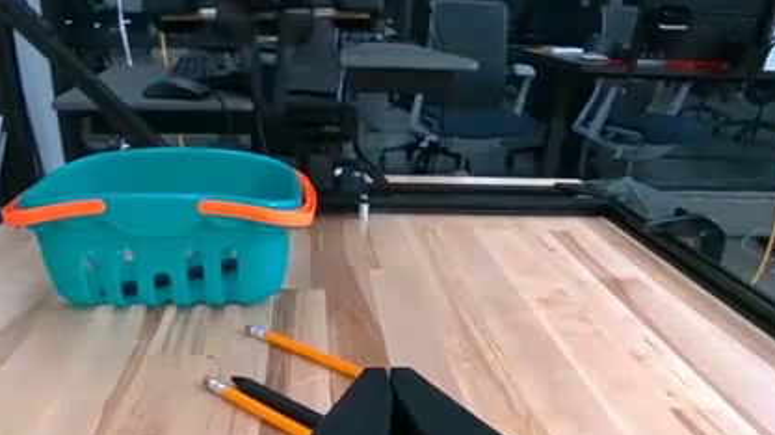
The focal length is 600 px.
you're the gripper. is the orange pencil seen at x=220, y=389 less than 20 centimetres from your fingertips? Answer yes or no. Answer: no
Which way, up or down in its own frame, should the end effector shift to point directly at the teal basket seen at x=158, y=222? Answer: down
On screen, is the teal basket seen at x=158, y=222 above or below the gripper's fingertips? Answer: above
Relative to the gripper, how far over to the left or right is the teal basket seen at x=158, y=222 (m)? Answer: left 0.141 metres
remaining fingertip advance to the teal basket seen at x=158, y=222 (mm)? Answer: 339 millimetres
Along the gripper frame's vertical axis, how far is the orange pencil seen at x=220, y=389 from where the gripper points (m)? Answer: down 0.146 metres
